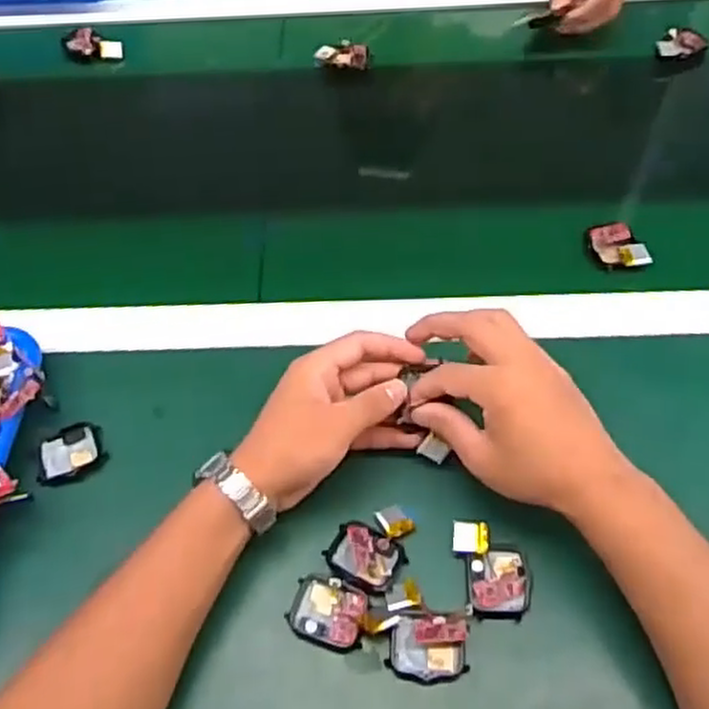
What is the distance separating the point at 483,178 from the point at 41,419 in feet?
1.893

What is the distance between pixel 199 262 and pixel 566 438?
49.2cm

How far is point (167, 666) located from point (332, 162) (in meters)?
0.592

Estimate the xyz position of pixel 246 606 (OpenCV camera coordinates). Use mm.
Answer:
(-65, 152, 451)

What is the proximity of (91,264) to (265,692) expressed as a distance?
0.463 meters

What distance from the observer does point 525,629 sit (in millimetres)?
445

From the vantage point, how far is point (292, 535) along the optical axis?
0.476m

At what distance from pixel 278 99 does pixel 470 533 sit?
1.798ft

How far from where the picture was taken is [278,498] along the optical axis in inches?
18.18

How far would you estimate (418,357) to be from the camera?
1.582ft

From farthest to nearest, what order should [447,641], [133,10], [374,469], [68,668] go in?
[133,10]
[374,469]
[447,641]
[68,668]

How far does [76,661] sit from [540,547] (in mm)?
274

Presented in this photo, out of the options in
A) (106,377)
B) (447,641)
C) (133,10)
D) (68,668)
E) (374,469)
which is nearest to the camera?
(68,668)

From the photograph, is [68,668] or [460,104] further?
[460,104]

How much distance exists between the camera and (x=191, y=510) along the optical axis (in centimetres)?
43.3

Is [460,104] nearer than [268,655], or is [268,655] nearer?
[268,655]

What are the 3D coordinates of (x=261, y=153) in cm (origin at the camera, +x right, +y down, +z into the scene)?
(-10.4, -22.4, 83.6)

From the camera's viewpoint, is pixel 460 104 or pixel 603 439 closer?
pixel 603 439

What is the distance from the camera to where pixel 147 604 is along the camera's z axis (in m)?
0.416

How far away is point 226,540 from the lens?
0.435 m

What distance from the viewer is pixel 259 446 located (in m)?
0.452

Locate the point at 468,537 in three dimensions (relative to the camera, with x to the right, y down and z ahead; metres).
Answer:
(0.071, 0.114, 0.467)

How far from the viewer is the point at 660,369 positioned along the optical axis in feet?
1.878
